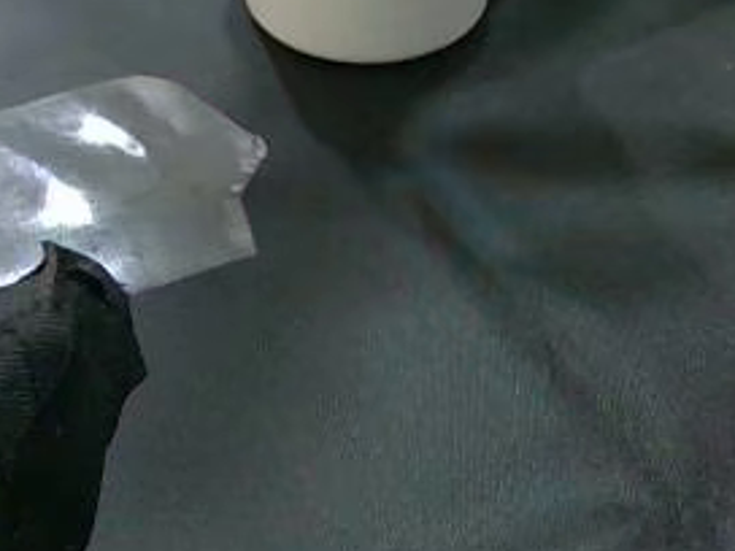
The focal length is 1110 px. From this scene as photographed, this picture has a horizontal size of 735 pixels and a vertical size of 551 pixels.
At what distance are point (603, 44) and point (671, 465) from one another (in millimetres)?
101

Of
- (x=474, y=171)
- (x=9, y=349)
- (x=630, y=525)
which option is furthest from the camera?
(x=474, y=171)

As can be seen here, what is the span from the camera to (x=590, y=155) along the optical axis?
0.20 metres

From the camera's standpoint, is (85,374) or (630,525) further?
(630,525)

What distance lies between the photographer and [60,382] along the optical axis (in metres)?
0.09

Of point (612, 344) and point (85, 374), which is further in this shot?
point (612, 344)

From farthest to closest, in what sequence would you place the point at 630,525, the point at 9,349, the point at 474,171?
1. the point at 474,171
2. the point at 630,525
3. the point at 9,349

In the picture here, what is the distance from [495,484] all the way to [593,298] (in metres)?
0.04

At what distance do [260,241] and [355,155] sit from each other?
2.7cm

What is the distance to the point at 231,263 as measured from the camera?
187 mm

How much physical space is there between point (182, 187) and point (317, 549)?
0.07 meters

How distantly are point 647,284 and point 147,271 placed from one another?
84 mm

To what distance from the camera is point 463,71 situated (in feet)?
0.72

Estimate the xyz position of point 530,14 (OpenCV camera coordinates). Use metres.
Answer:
(0.036, -0.057, 0.233)

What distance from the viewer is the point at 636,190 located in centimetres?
19.8

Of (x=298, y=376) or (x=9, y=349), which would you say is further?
(x=298, y=376)

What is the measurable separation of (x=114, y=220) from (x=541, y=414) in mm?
82

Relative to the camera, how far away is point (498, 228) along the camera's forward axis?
19.2cm

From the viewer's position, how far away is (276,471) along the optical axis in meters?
0.16

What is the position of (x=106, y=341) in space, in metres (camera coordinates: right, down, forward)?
(-0.023, 0.006, 0.097)

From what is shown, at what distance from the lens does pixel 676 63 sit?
222 millimetres

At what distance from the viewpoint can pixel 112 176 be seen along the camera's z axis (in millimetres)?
201

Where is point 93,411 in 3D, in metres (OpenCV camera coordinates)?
(-0.023, 0.011, 0.094)
